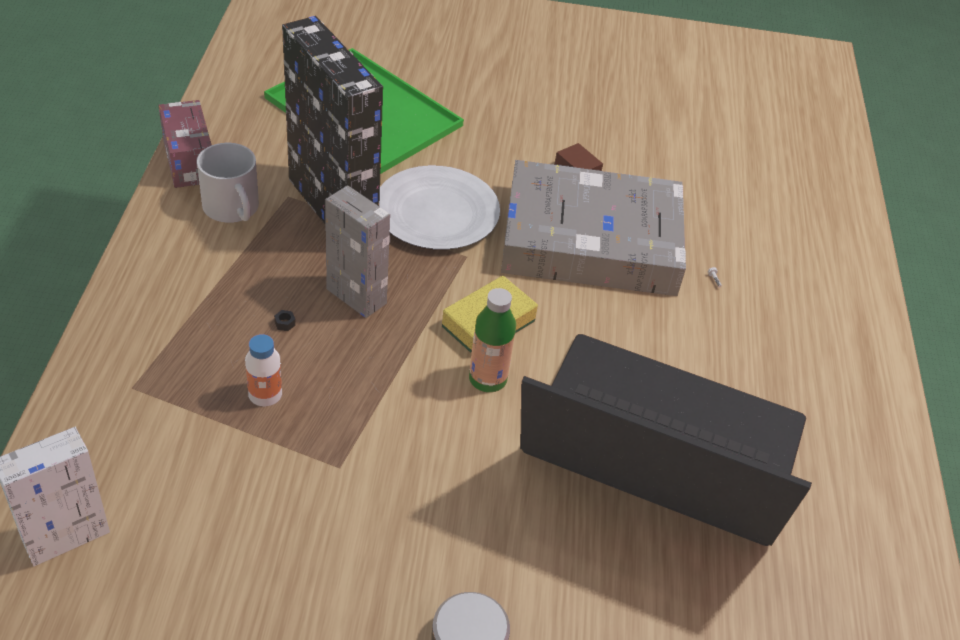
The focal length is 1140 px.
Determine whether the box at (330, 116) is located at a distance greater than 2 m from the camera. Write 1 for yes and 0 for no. 0
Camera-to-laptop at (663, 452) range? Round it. That's 1.3 m.
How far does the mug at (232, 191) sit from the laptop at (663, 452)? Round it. Roughly 0.8 m.
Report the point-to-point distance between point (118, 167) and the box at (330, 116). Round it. Best guess: 1.8 m.
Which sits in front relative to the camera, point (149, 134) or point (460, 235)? point (460, 235)
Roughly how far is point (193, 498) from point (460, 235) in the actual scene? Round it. Straight line: 0.6 m.
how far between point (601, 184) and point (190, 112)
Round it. I'd say 0.6 m.
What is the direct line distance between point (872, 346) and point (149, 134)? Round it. Straight line: 2.3 m.
